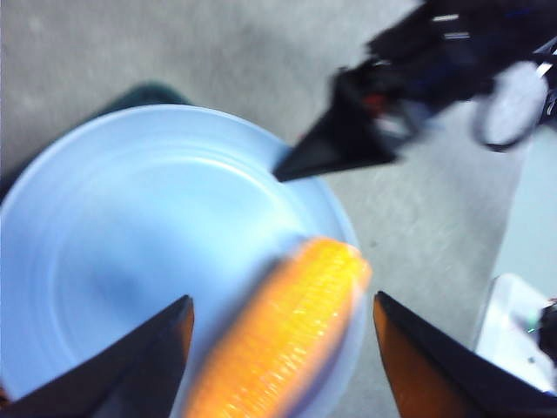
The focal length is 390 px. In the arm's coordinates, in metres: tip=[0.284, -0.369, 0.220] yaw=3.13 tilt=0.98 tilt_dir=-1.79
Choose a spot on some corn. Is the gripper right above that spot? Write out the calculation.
Corn: pixel (288, 347)
Going straight down, the gripper lands at: (227, 377)
Gap right in the picture: about 0.033 m
Gap up in the picture: about 0.016 m
Picture right, in the arm's axes = (cos(yaw), sin(yaw)) = (cos(3.13), sin(3.13)) = (-1.000, 0.012)
Picture up, in the arm's axes = (-sin(yaw), cos(yaw)) = (-0.012, -1.000)
Move = gap right * picture right + gap up * picture up = 0.033 * (-1.000, 0.012) + 0.016 * (-0.012, -1.000) = (-0.033, -0.016) m
Goal = tip + move = (0.284, -0.369) + (-0.033, -0.016) = (0.251, -0.385) m
Distance to move = sqrt((-0.033)^2 + (-0.016)^2) = 0.037 m
Lined up (within 0.02 m)? 0.037 >= 0.02, so no
